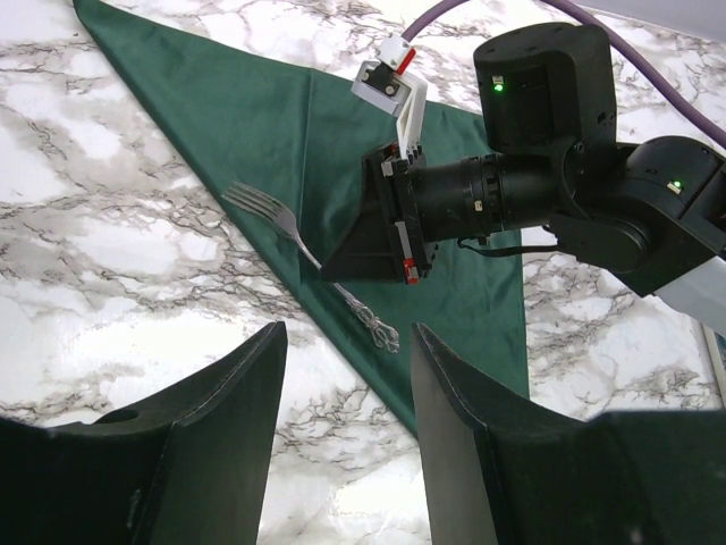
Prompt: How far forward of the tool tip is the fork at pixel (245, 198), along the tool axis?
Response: About 22.9 cm.

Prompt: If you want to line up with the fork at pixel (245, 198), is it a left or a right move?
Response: Left.

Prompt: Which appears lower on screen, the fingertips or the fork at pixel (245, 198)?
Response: The fingertips.

